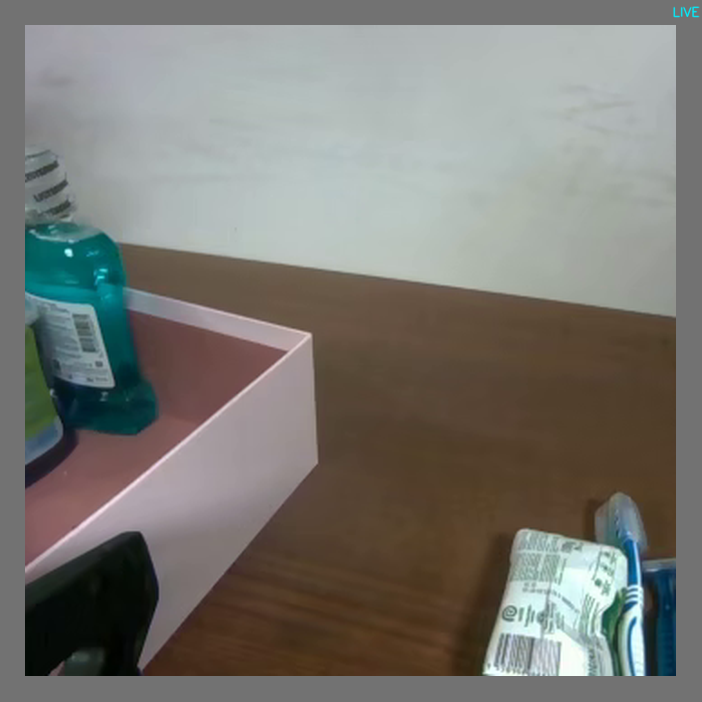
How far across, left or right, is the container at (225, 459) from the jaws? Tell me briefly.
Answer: Best guess: 9.6 cm left.
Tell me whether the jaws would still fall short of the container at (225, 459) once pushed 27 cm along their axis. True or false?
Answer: False.
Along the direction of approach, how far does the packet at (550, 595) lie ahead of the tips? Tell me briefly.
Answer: Roughly 11.4 cm ahead of the tips.
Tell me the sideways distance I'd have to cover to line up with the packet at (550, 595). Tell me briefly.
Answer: Roughly 4.9 cm right for the packet at (550, 595).
